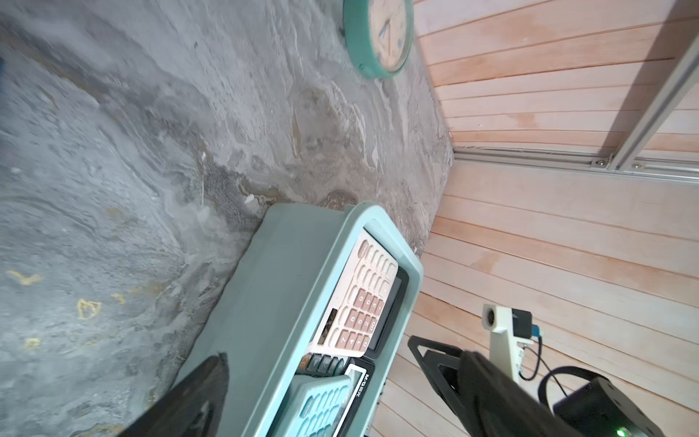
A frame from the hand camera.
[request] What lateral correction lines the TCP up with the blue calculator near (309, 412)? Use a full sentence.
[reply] The lateral offset of the blue calculator near (309, 412) from the gripper fingertips is 3 cm to the left.
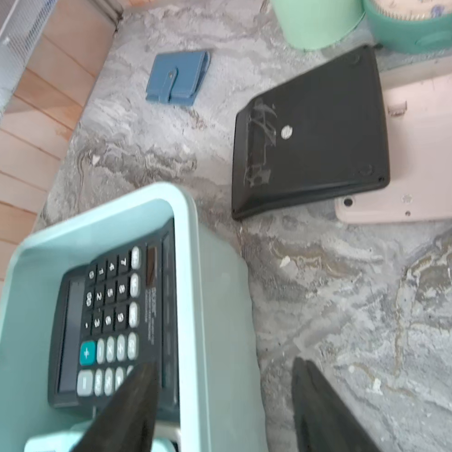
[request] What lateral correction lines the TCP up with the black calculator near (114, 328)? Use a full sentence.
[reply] The lateral offset of the black calculator near (114, 328) from the gripper fingertips is 10 cm to the left.
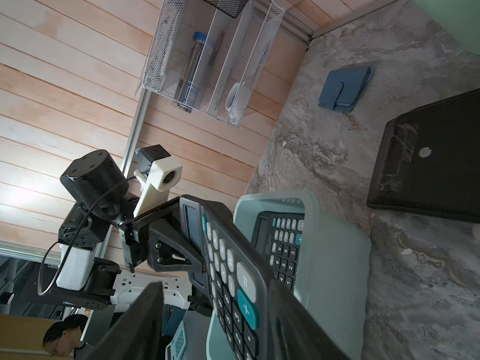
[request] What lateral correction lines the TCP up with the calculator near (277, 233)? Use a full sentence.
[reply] The lateral offset of the calculator near (277, 233) from the gripper fingertips is 11 cm to the right.
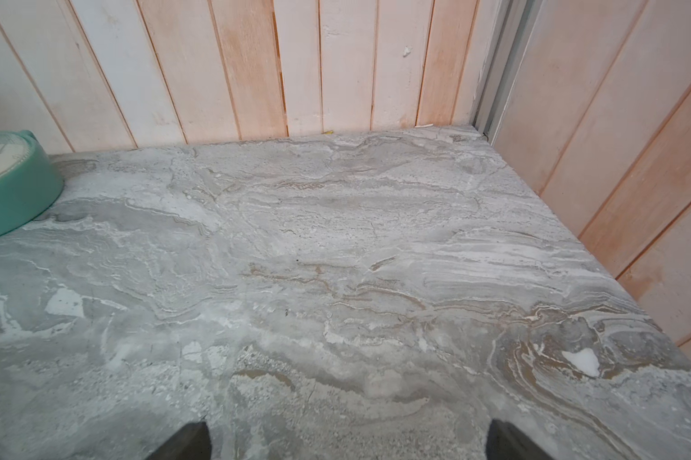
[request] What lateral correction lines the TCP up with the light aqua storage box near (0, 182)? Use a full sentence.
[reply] The lateral offset of the light aqua storage box near (0, 182) from the gripper fingertips is 30 cm to the left.
